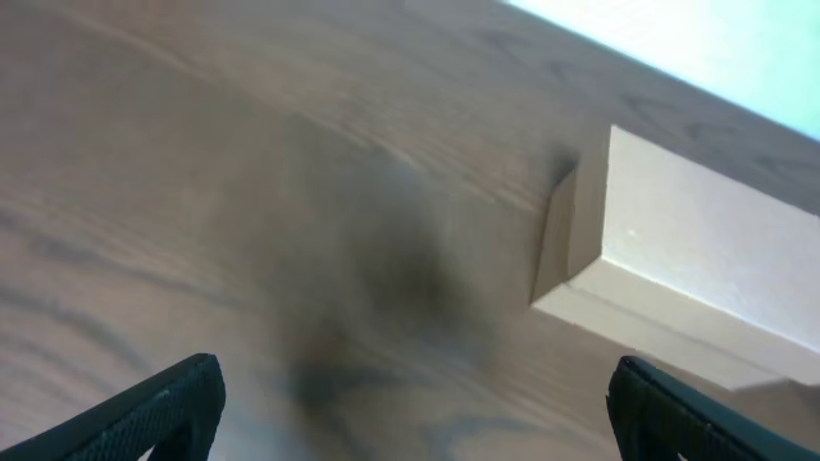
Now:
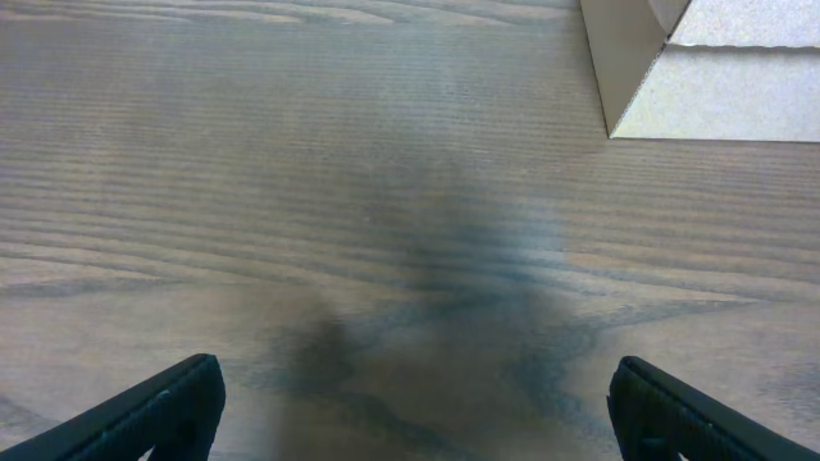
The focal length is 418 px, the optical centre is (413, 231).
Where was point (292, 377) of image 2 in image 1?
[299, 390]
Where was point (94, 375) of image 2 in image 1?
[181, 348]
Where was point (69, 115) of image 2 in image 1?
[201, 161]
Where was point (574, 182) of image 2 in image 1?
[498, 328]
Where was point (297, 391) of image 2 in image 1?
[299, 399]
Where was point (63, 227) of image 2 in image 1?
[181, 242]
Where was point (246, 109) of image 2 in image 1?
[318, 202]
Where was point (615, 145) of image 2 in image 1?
[531, 312]
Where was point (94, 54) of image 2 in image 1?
[227, 119]
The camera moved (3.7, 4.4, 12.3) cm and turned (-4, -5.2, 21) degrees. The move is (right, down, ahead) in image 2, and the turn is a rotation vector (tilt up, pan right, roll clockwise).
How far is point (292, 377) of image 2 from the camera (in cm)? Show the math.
Same point in image 1: (299, 390)
Lens distortion: small
Without the rotation = (299, 390) rotated by (4, 5.2, -21) degrees = (397, 378)
Disparity in x = 397 - 292 = 105 px
Pixels from centre = 397 - 413 = -16 px
Depth = (focal length × move right - pixels from centre × move ahead) / disparity = (418 × 3.7 - (-16) × 12.3) / 105 = (1546.6 - (-196.8)) / 105 = 1743.4 / 105 = 16.6 cm
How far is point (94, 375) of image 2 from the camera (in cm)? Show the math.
Same point in image 1: (181, 348)
Lens distortion: small
Without the rotation = (181, 348) rotated by (4, 5.2, -21) degrees = (280, 377)
Disparity in x = 280 - 94 = 186 px
Pixels from centre = 280 - 413 = -133 px
Depth = (focal length × move right - pixels from centre × move ahead) / disparity = (418 × 3.7 - (-133) × 12.3) / 186 = (1546.6 - (-1635.9)) / 186 = 3182.5 / 186 = 17.1 cm
